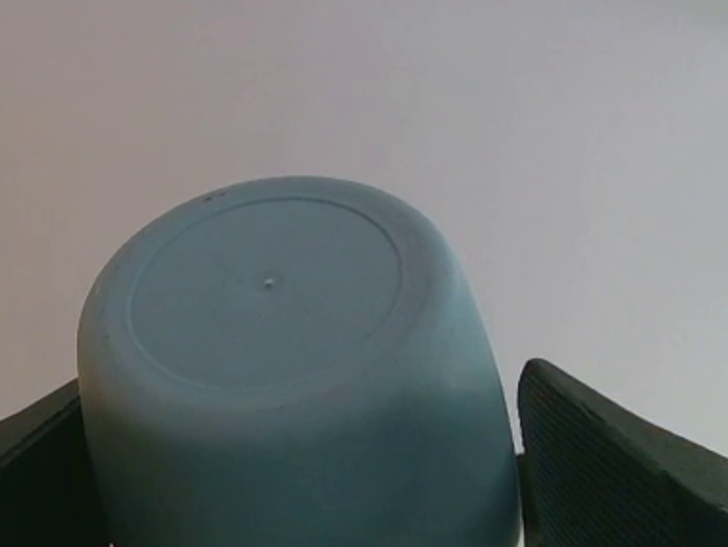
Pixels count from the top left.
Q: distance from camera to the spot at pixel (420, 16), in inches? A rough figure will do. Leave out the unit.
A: 30
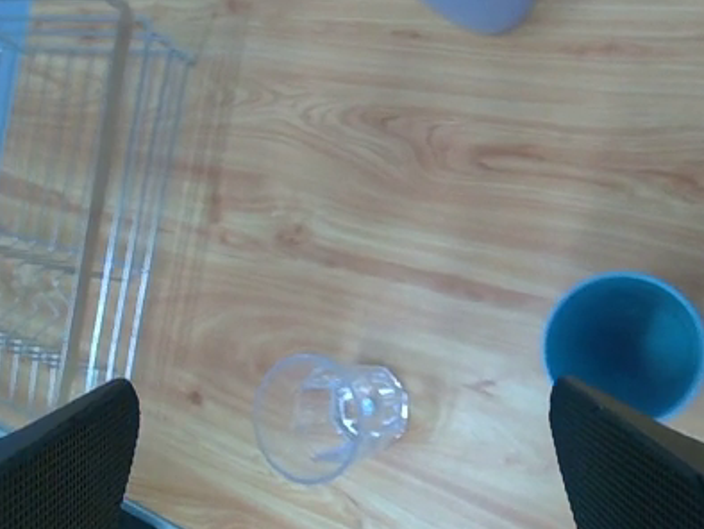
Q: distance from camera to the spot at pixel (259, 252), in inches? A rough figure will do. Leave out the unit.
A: 23
